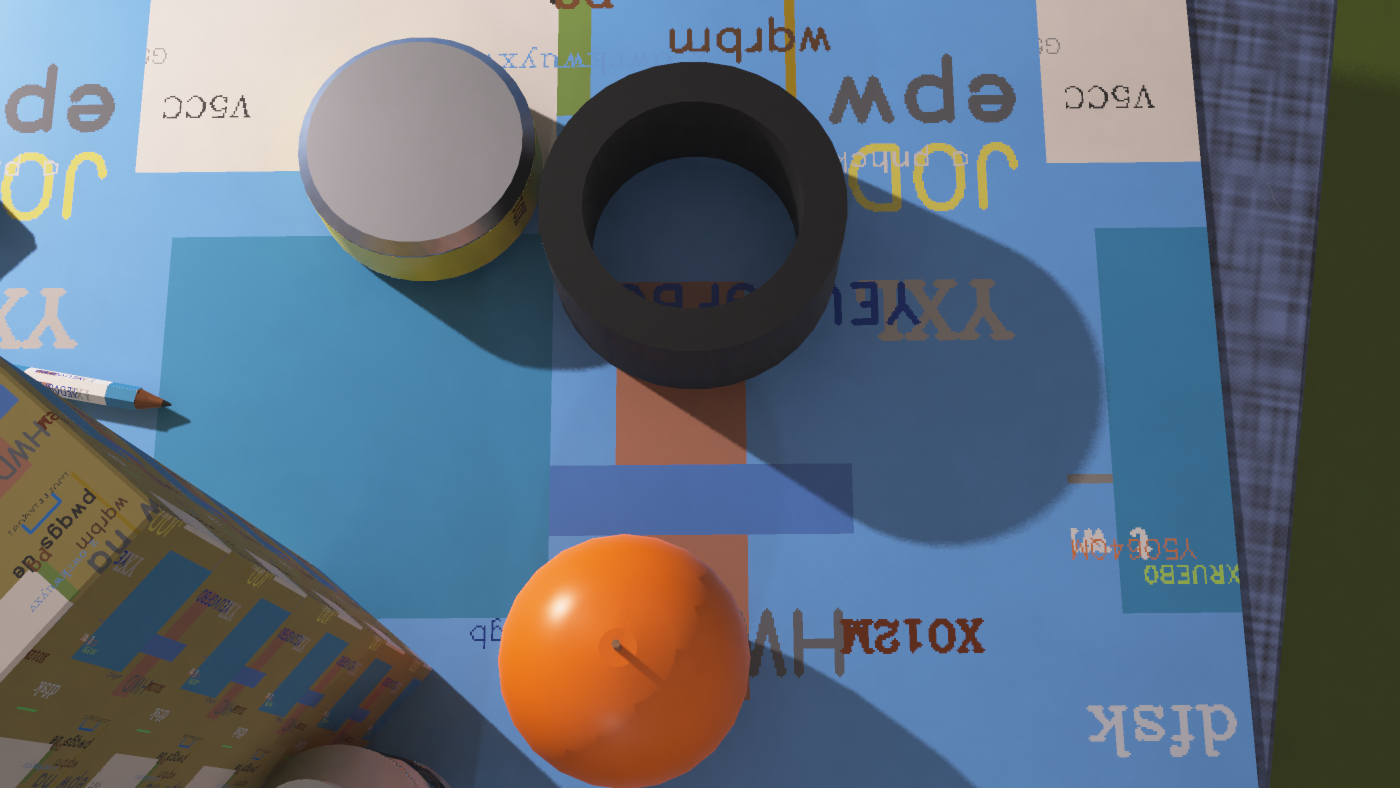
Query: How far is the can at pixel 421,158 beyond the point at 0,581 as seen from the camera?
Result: 29.1 cm.
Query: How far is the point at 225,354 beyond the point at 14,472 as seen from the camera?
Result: 30.5 cm.
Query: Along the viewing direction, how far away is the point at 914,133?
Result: 61.9 cm.
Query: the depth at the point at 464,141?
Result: 58.3 cm.
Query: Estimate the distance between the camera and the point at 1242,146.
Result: 61.8 cm.
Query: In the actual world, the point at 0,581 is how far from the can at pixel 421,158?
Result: 31.5 cm.
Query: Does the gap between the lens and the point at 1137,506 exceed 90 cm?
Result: No.
